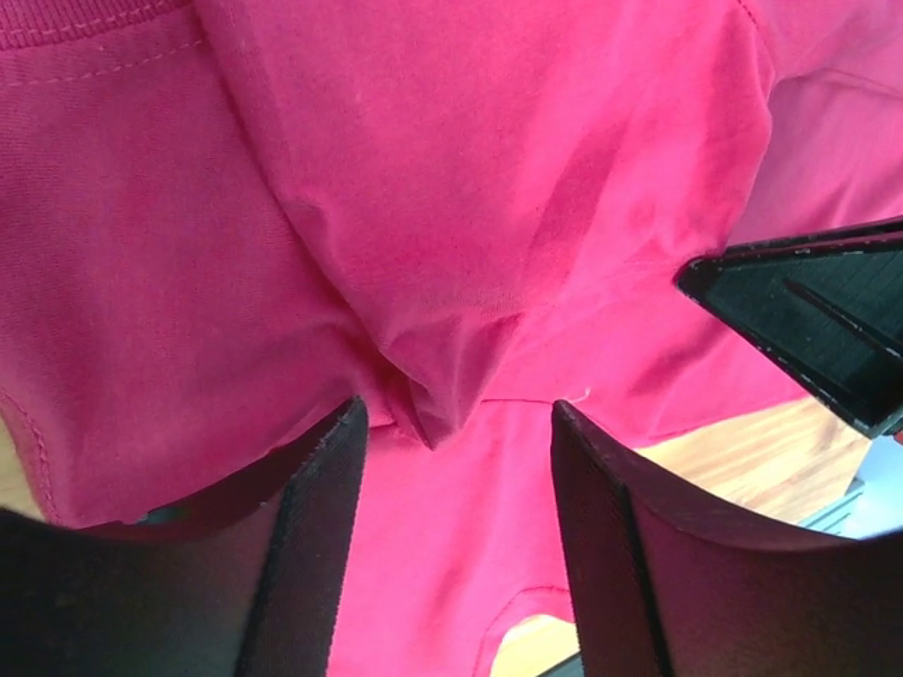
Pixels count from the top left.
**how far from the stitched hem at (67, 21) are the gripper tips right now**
0.113 m.

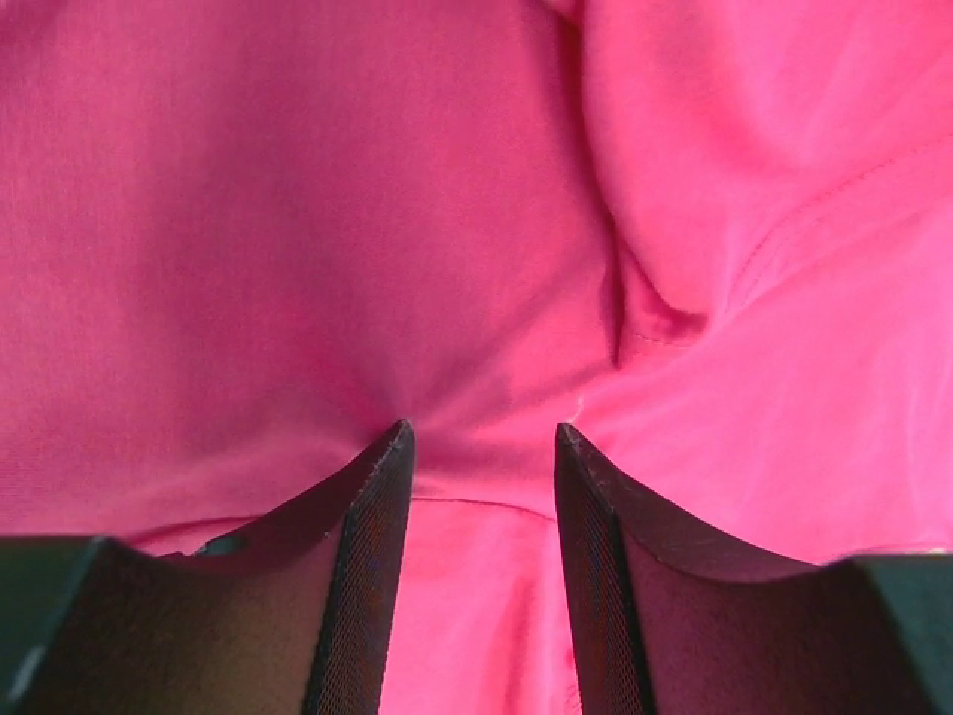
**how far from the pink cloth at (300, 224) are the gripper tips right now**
0.068 m.

